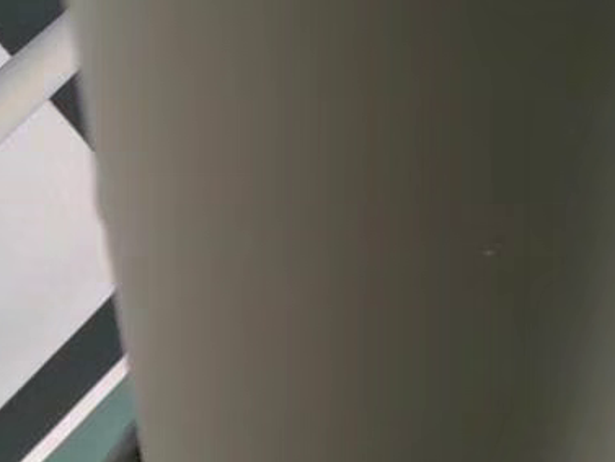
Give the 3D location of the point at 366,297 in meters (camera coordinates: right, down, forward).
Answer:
(0.004, 0.005, 0.046)

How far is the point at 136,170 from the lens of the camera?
0.05m

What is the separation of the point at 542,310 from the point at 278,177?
2.1 cm

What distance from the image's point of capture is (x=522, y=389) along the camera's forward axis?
0.05 meters

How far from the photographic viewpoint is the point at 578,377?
4.9 centimetres

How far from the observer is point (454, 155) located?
4.4 centimetres

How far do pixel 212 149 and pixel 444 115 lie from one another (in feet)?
0.05

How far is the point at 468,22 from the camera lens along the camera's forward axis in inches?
1.63

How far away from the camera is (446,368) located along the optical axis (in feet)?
0.16

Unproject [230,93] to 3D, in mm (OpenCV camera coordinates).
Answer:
(-5, -9, 45)

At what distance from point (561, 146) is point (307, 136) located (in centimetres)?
1.6

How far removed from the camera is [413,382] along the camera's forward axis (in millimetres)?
48

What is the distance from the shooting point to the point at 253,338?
0.160 feet

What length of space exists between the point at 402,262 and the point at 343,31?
15 millimetres

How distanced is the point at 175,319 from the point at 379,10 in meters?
0.03

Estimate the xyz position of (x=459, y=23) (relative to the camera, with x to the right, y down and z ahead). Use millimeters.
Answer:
(9, -12, 42)

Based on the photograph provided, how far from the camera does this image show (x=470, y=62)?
0.138ft
